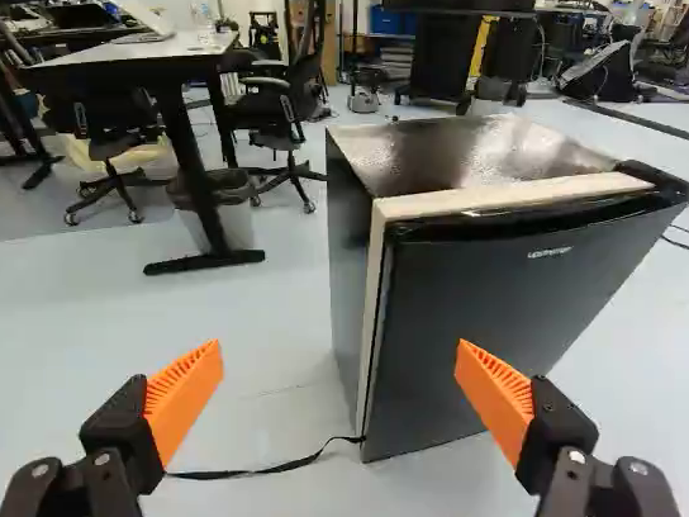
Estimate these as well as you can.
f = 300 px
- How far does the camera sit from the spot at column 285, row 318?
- 125 centimetres
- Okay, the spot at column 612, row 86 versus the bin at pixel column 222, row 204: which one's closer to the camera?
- the bin at pixel column 222, row 204
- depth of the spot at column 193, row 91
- 438 centimetres
